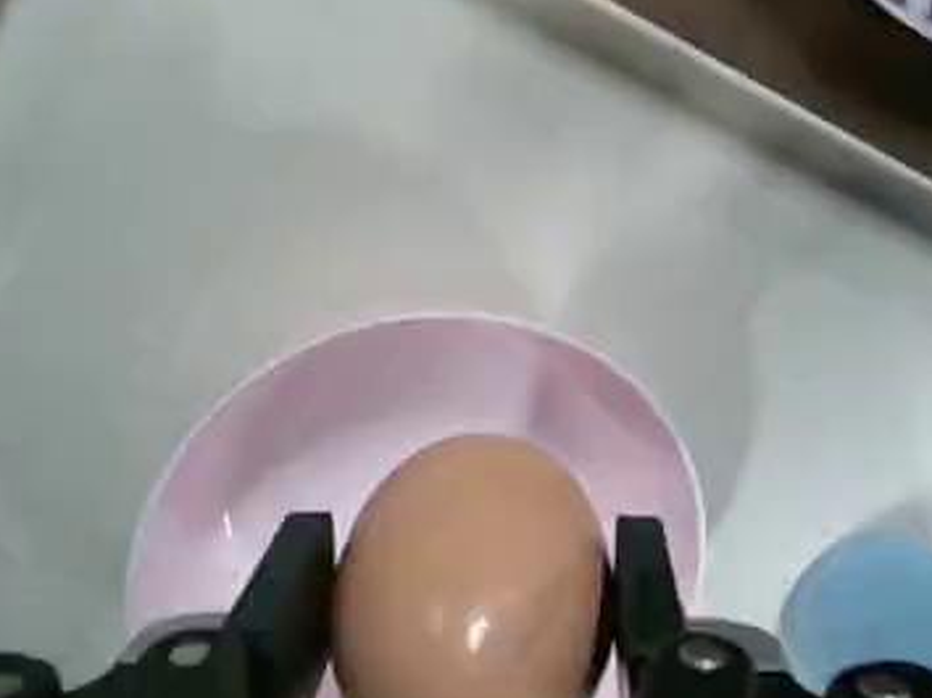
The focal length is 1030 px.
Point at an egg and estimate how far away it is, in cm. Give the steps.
Position in the image: (469, 567)
Edges: (335, 600), (596, 629)
Apparent size = √((596 − 335)² + (629 − 600)²) = 263 px
True size ≈ 3.5 cm
Distance = focal length × true size / apparent size = 1030 × 3.5 / 263 = 13.7 cm
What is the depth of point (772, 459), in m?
0.277
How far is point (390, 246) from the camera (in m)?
0.238
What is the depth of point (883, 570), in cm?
27.3
